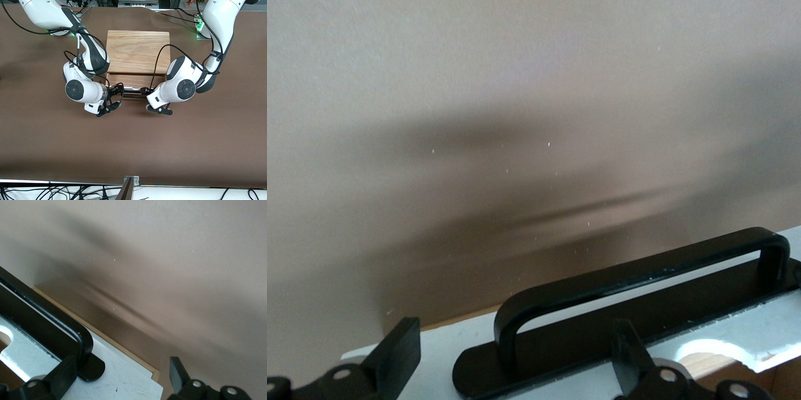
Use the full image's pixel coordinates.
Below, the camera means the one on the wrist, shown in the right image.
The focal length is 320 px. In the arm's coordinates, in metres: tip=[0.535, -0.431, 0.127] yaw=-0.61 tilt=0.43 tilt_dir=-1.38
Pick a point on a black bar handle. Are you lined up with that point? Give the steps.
Black bar handle: pixel (641, 274)
Spot straight below the gripper: (516, 325)
Offset right in the picture ~ 0.070 m
Offset up in the picture ~ 0.017 m
Picture right, in the arm's axes = (cos(yaw), sin(yaw)) = (cos(-0.61), sin(-0.61)) = (0.820, -0.573)
Picture up, in the arm's axes = (-sin(yaw), cos(yaw)) = (0.573, 0.820)
Move = offset right * picture right + offset up * picture up = 0.070 * (0.820, -0.573) + 0.017 * (0.573, 0.820) = (0.067, -0.026) m
Target = tip + move = (0.535, -0.431) + (0.067, -0.026) = (0.602, -0.457) m
Length of the move = sqrt(0.067**2 + (-0.026)**2) = 0.072 m
Lined up (within 0.02 m)? 0.072 >= 0.02, so no
